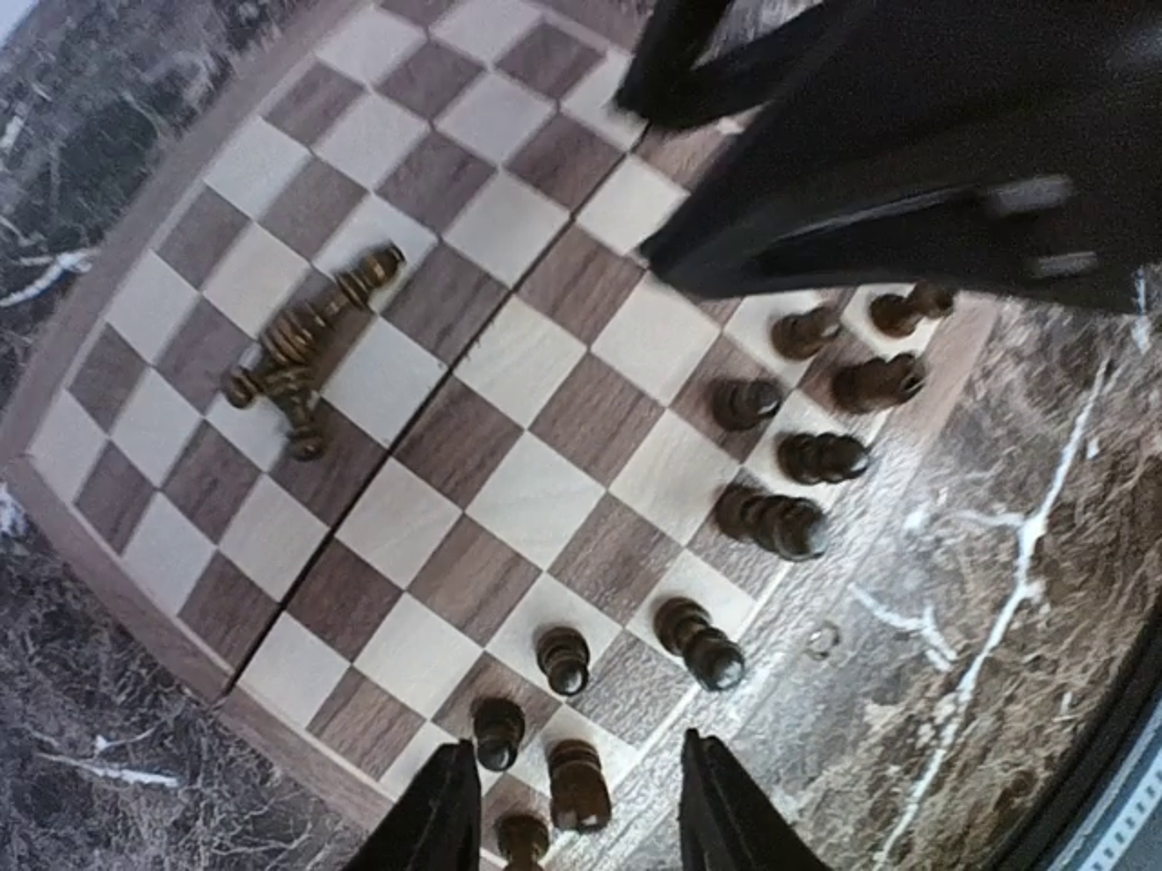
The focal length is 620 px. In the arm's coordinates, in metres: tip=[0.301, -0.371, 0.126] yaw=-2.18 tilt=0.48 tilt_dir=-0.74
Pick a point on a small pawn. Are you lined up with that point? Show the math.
Small pawn: pixel (825, 458)
Spot straight below the gripper: (560, 653)
Offset right in the image ≈ 0.071 m
Offset up in the image ≈ 0.052 m
Image right, in the arm's axes = (cos(yaw), sin(yaw)) = (cos(-2.18), sin(-2.18)) = (-0.572, -0.820)
Image up, in the arm's axes = (-sin(yaw), cos(yaw)) = (0.820, -0.572)
Move = offset right * image right + offset up * image up = 0.071 * (-0.572, -0.820) + 0.052 * (0.820, -0.572) = (0.002, -0.088) m
Target = tip + move = (0.301, -0.371) + (0.002, -0.088) = (0.303, -0.459) m
Length of the move = sqrt(0.002^2 + (-0.088)^2) = 0.088 m
Lined up (within 0.02 m)? 0.088 >= 0.02, so no
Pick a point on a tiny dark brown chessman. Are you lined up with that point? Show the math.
Tiny dark brown chessman: pixel (877, 385)
Spot straight below the gripper: (560, 653)
Offset right in the image ≈ 0.092 m
Offset up in the image ≈ 0.073 m
Image right, in the arm's axes = (cos(yaw), sin(yaw)) = (cos(-2.18), sin(-2.18)) = (-0.572, -0.820)
Image up, in the arm's axes = (-sin(yaw), cos(yaw)) = (0.820, -0.572)
Move = offset right * image right + offset up * image up = 0.092 * (-0.572, -0.820) + 0.073 * (0.820, -0.572) = (0.007, -0.117) m
Target = tip + move = (0.301, -0.371) + (0.007, -0.117) = (0.308, -0.488) m
Length of the move = sqrt(0.007^2 + (-0.117)^2) = 0.117 m
Lined up (within 0.02 m)? 0.117 >= 0.02, so no
